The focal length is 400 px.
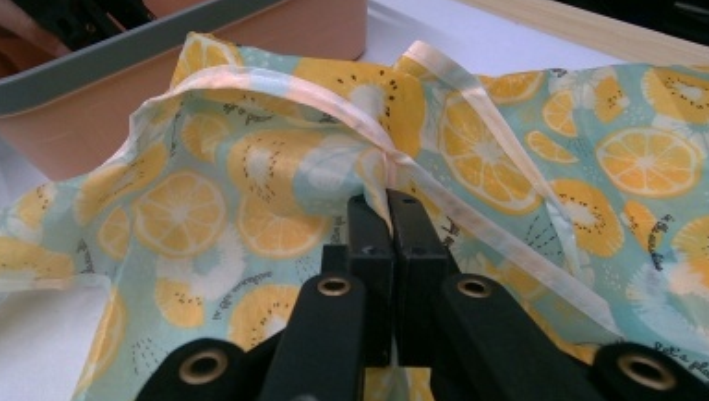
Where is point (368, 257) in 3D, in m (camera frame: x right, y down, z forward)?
(0.003, 0.011, 0.079)

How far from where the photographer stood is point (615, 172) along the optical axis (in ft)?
0.732

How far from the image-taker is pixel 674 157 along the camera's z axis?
0.710 feet

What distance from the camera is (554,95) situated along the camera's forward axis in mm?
242

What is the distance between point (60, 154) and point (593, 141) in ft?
0.981

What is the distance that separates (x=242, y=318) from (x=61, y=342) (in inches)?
3.57

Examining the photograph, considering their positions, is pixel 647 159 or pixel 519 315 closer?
pixel 519 315

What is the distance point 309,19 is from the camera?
0.854ft

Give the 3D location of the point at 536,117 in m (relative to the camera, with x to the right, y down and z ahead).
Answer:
(0.108, -0.050, 0.242)

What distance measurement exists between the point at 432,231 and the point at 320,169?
0.053m

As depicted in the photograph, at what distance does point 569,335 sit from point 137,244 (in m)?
0.200

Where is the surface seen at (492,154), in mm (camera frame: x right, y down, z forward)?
(67, -23, 199)

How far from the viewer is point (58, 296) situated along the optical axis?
204 millimetres

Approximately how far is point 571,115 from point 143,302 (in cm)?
25.3

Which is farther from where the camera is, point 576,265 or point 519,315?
point 576,265

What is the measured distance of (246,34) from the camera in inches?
9.29

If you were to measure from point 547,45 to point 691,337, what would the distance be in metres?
0.233

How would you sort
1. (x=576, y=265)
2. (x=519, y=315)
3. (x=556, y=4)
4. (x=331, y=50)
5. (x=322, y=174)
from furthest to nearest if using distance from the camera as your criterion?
(x=556, y=4) → (x=331, y=50) → (x=576, y=265) → (x=322, y=174) → (x=519, y=315)

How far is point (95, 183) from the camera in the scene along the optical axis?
168 millimetres

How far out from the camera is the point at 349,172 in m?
0.122

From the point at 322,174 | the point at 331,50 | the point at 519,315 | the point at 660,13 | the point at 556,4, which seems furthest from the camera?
the point at 660,13

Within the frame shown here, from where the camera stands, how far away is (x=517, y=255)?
0.169 meters
